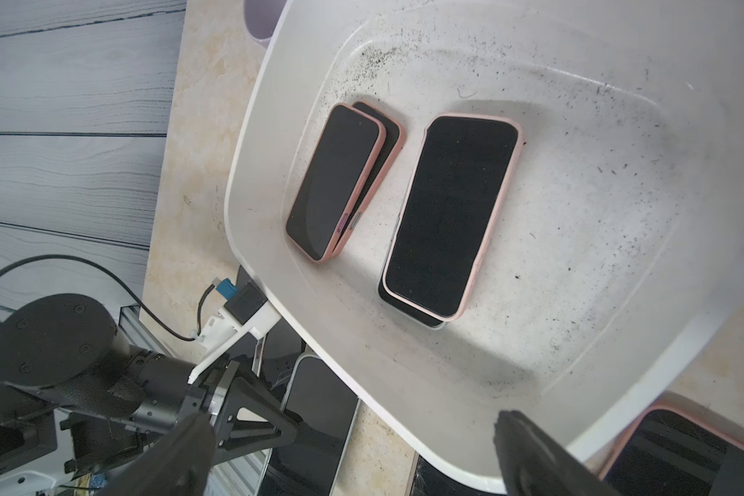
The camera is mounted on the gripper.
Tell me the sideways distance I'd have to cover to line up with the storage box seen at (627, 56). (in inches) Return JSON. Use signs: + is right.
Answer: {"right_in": 6.9}
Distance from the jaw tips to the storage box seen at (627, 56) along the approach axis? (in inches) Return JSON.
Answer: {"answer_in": 6.5}
